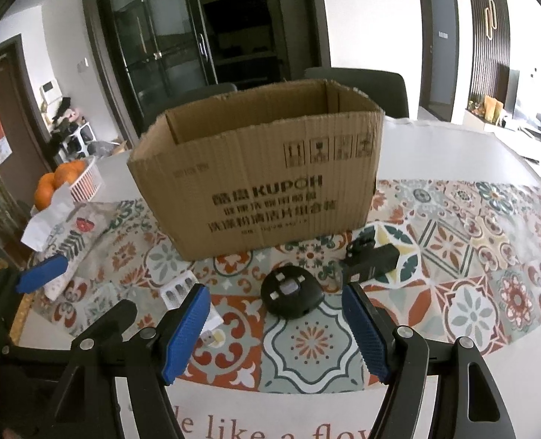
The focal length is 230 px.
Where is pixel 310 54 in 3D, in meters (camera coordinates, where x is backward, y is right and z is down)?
(-1.214, 0.254, -1.087)

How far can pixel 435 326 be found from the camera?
167mm

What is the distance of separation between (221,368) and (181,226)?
5.83 inches

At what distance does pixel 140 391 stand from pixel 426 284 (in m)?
0.26

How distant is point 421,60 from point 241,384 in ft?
5.53

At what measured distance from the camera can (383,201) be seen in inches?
11.92

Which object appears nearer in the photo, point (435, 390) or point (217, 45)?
point (435, 390)

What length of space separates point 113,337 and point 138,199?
0.38m

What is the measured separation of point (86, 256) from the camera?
12.48 inches

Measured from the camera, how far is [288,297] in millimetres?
197

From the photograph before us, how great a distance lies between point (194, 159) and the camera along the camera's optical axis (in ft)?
0.58

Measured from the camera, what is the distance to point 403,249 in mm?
240

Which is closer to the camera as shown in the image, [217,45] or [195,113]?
[195,113]

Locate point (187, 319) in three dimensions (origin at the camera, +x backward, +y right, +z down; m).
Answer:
(-0.086, -0.035, 0.042)

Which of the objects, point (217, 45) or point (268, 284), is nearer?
point (268, 284)

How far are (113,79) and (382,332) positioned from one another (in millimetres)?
1978

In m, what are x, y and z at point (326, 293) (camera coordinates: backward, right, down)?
(-0.220, 0.057, 0.075)

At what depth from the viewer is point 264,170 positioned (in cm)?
19.3

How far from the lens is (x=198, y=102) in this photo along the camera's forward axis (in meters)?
0.27

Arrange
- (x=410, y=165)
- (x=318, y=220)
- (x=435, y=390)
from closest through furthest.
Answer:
(x=435, y=390) → (x=318, y=220) → (x=410, y=165)

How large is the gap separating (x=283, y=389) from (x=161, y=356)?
145 millimetres

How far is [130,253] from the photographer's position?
11.90 inches

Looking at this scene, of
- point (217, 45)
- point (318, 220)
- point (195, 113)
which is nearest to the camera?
point (318, 220)
